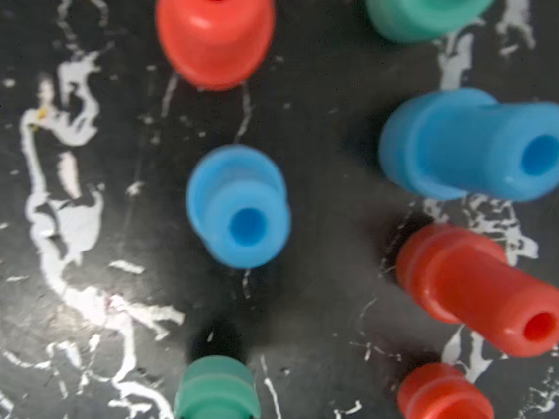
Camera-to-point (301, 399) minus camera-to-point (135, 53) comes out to 0.036 m.
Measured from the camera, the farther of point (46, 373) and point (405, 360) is point (405, 360).
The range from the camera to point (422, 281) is 0.104 m.
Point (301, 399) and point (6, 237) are 0.116 m apart.
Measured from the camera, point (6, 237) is 0.091 m away.
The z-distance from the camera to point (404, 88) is 0.106 m.
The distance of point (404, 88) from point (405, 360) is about 0.088 m.
